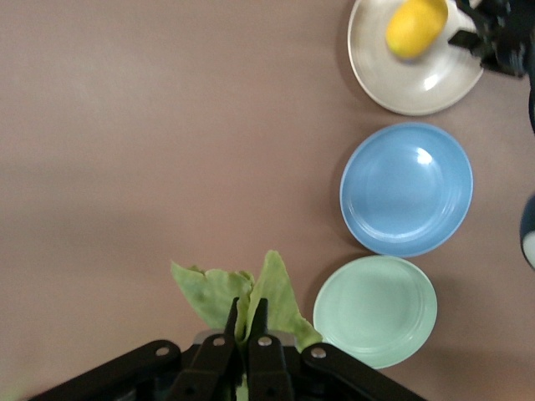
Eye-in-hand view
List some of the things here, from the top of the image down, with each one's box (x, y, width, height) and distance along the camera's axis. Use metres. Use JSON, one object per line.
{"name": "white plate", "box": [348, 0, 134, 115], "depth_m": 0.451}
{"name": "yellow lemon", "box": [385, 0, 63, 59], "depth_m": 0.390}
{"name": "blue plate", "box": [340, 123, 133, 134], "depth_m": 0.486}
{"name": "light green plate", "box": [313, 256, 124, 112], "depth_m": 0.523}

